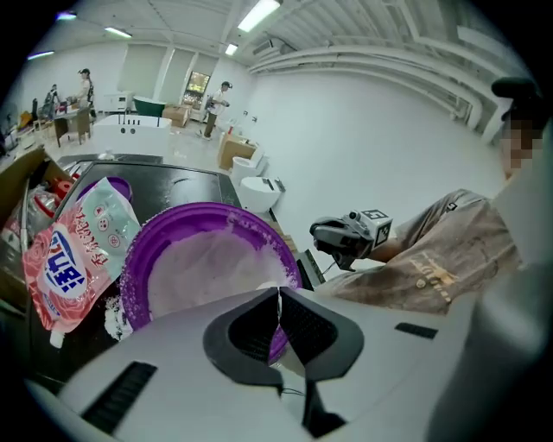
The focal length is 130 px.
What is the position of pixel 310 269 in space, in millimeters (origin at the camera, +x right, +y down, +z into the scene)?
(394, 526, 1401)

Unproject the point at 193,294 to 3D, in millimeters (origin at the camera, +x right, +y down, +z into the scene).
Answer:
(-101, 88, 133)

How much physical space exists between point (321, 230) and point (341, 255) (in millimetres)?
94

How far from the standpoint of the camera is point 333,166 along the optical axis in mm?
1379

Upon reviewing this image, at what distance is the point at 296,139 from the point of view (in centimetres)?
180.4

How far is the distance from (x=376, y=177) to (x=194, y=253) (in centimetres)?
146.1

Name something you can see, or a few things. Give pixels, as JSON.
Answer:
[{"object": "thin white scoop", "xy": [279, 304]}]

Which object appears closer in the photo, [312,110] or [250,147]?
[312,110]

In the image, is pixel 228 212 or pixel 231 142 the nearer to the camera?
pixel 228 212

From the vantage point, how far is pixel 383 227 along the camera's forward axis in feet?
0.757

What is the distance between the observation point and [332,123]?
1.350m

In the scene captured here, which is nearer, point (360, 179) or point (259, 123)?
point (360, 179)

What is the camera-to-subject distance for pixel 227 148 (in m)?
2.233

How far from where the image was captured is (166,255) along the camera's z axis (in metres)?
0.123

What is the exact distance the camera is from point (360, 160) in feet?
3.726

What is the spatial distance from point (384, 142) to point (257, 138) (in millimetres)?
2573

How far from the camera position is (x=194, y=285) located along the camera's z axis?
0.139 metres

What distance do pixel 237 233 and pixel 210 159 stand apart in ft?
9.754
